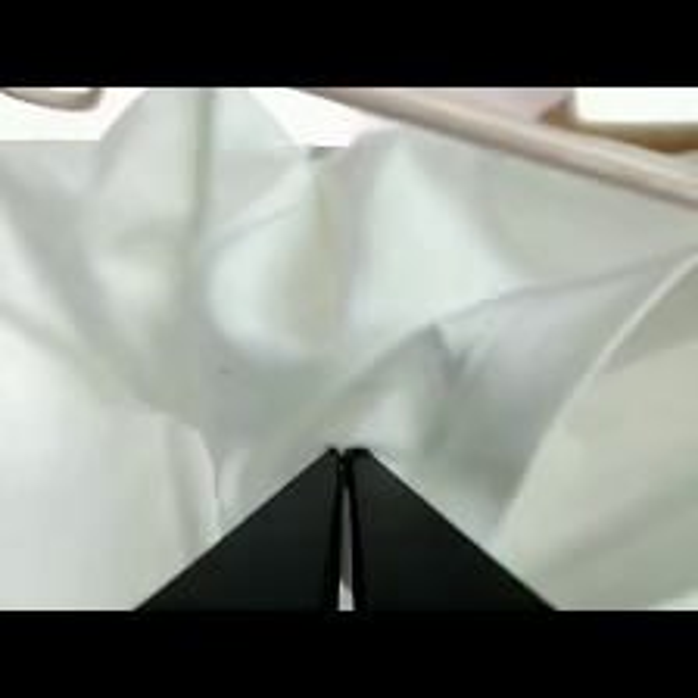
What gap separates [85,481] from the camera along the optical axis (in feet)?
0.958

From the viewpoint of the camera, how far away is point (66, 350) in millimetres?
289

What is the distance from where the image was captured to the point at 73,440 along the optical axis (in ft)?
0.952

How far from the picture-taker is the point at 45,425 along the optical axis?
0.940ft

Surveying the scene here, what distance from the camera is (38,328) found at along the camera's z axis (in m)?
0.286

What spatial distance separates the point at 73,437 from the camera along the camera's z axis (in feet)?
0.952

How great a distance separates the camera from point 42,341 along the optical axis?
0.940 ft

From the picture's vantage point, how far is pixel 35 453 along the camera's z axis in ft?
0.937
